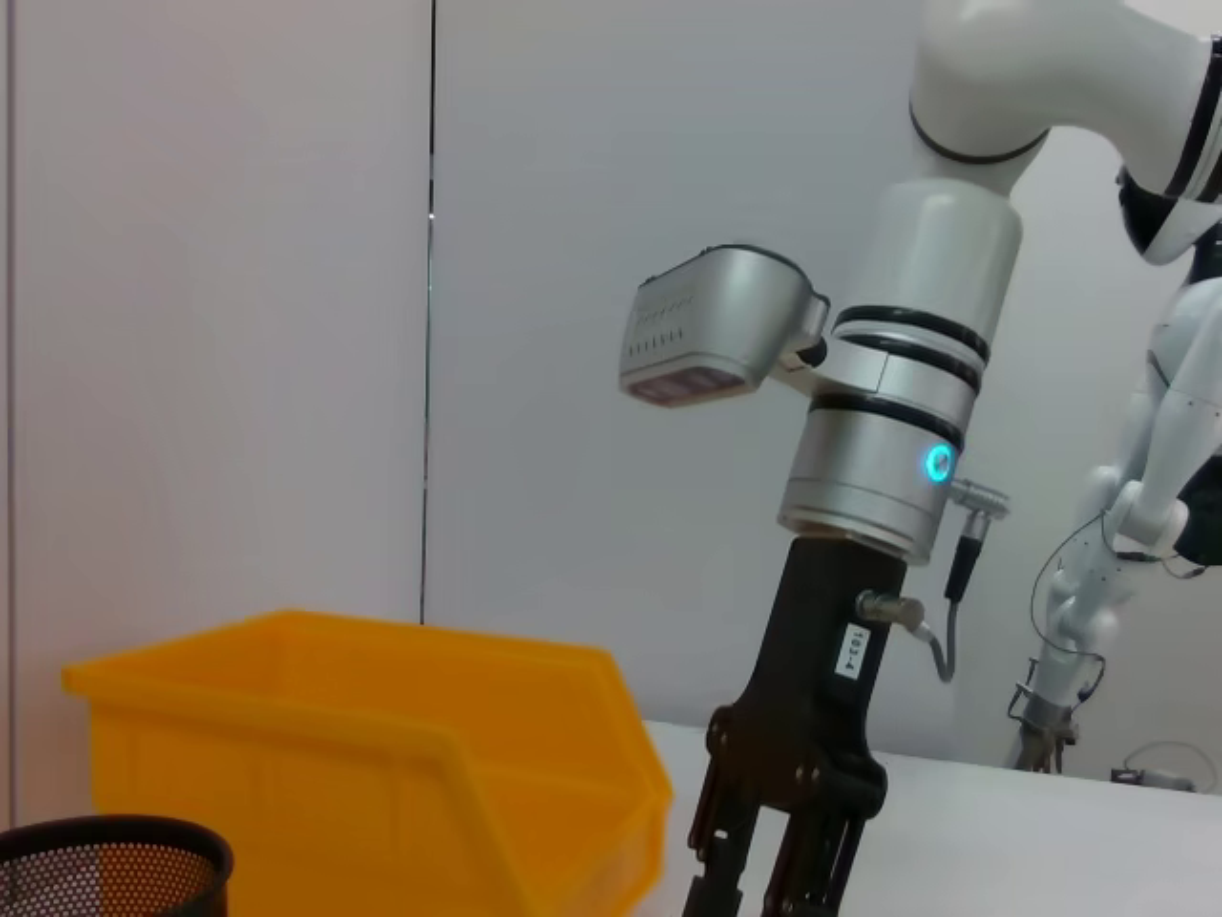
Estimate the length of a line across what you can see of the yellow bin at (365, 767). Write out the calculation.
Physical size ~ 23.8 cm
Edge pixels: (90, 764), (661, 764)
Size in pixels = 661 - 90 = 571 px
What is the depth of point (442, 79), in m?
0.894
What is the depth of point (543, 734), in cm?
53.1
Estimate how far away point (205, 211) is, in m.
0.638
